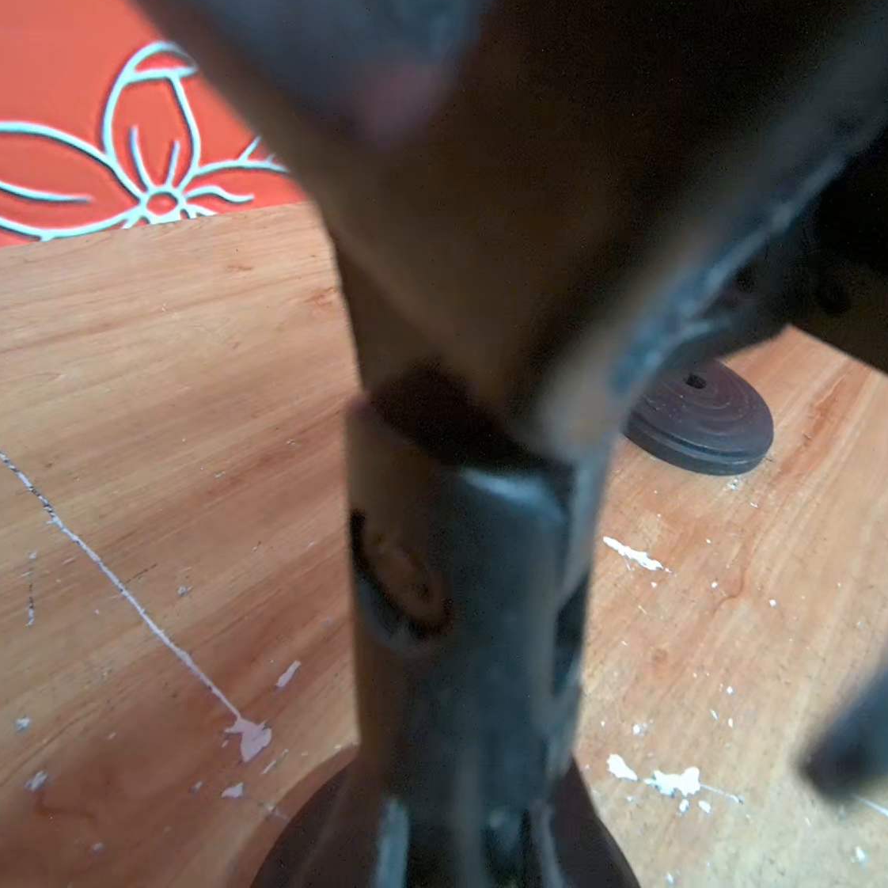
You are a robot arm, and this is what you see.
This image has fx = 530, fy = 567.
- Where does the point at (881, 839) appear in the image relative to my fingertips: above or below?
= below
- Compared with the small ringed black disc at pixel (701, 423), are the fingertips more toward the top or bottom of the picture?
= bottom
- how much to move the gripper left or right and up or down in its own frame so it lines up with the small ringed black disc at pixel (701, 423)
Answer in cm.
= right by 14.1, down by 6.7
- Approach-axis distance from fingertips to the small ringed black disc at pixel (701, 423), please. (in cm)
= 21.2
